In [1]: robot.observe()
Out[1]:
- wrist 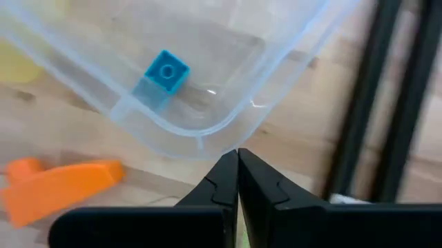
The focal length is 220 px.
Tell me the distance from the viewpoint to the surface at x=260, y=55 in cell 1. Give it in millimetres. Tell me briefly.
Maybe 248 mm.
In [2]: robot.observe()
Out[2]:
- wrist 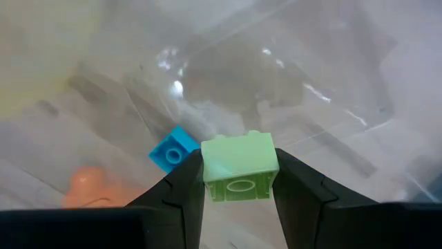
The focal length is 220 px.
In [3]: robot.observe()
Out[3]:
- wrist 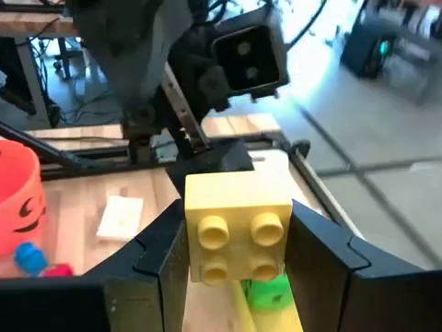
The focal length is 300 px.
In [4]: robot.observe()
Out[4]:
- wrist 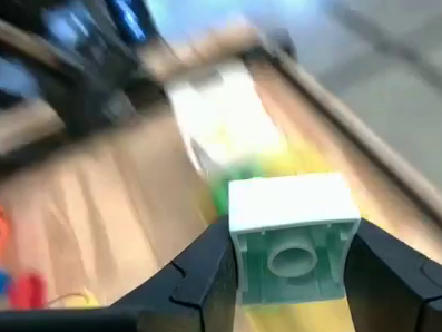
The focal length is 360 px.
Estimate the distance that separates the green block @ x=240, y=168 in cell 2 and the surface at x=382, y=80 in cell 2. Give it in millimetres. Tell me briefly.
Close to 166 mm.
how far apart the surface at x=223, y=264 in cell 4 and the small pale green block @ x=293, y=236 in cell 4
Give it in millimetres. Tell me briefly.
Close to 24 mm.
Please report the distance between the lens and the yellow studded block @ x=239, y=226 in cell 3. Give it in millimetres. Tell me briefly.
86 mm.
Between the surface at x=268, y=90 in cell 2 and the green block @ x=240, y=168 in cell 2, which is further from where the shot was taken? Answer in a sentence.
The surface at x=268, y=90 in cell 2 is farther.
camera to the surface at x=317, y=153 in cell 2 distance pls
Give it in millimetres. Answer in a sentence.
The surface at x=317, y=153 in cell 2 sits about 207 mm away.
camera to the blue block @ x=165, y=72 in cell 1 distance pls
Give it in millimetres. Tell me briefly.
Maybe 220 mm.
